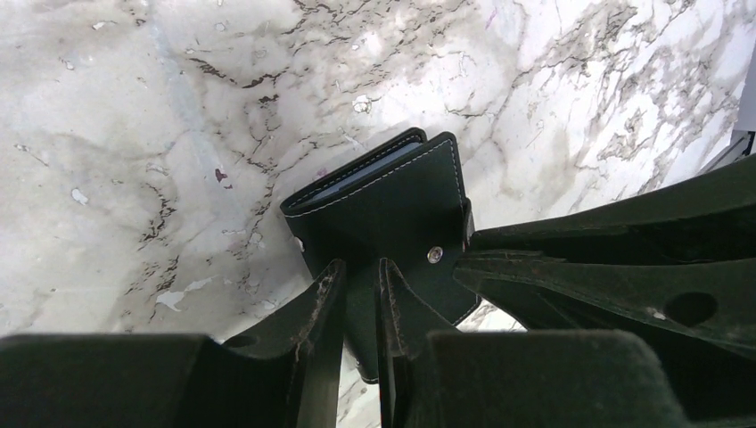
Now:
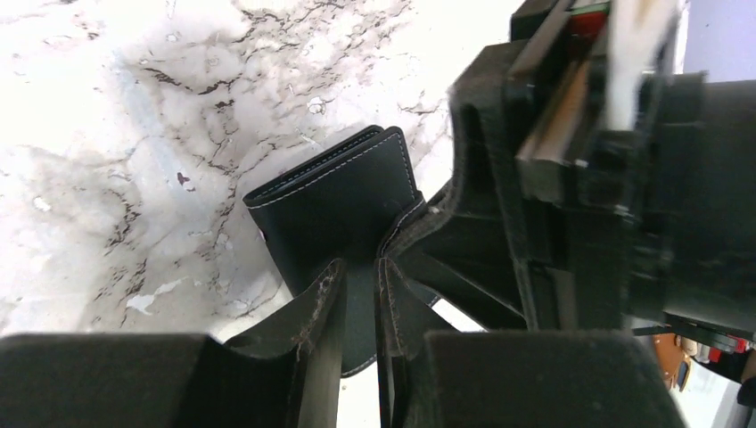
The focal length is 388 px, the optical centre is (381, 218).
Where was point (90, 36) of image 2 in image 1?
[137, 22]
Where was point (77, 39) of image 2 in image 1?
[123, 25]
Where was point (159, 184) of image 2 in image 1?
[196, 179]
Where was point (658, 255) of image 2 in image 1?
moved
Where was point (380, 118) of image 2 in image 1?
[425, 119]
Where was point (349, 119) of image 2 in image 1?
[393, 120]
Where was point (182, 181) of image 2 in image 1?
[219, 178]
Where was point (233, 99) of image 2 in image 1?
[277, 94]
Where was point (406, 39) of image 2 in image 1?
[461, 37]
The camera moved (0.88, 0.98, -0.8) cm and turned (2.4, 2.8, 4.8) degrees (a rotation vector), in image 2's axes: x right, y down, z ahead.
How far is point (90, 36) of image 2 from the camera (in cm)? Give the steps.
Same point in image 1: (137, 22)
Lens distortion: small
With the camera's turn undone = (137, 22) rotated by (-2.4, -2.8, -4.8) degrees = (99, 58)
Shift in y = 58 − 36 = 22 px
Pixels from centre = 58 − 218 = -160 px
Depth = (focal length × move down − pixels from centre × move ahead) ÷ shift = (388 × 0.98 − (-160) × (-0.8)) ÷ 22 = (380.24 − 128) ÷ 22 = 252.24 ÷ 22 = 11.5 cm
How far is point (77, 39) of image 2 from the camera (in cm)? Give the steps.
Same point in image 1: (123, 25)
Lens distortion: small
With the camera's turn undone = (123, 25) rotated by (-2.4, -2.8, -4.8) degrees = (85, 62)
Shift in y = 62 − 39 = 23 px
Pixels from centre = 62 − 218 = -156 px
Depth = (focal length × move down − pixels from centre × move ahead) ÷ shift = (388 × 0.98 − (-156) × (-0.8)) ÷ 23 = (380.24 − 124.8) ÷ 23 = 255.44 ÷ 23 = 11.1 cm
